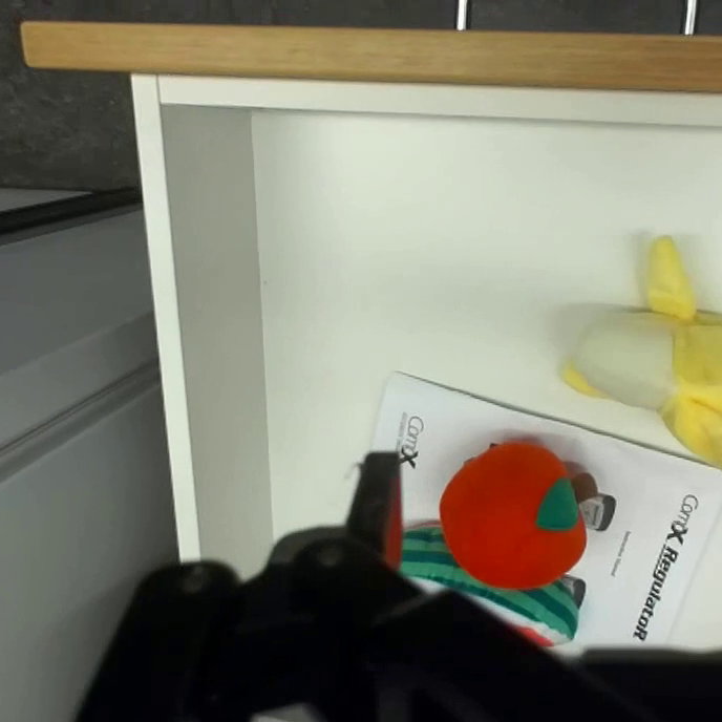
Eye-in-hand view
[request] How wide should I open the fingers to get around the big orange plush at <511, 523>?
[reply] ~7.5 centimetres
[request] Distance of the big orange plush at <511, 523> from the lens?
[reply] ~40.4 centimetres
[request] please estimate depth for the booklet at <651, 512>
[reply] ~47.5 centimetres
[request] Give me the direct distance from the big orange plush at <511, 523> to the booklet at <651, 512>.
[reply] ~11.6 centimetres
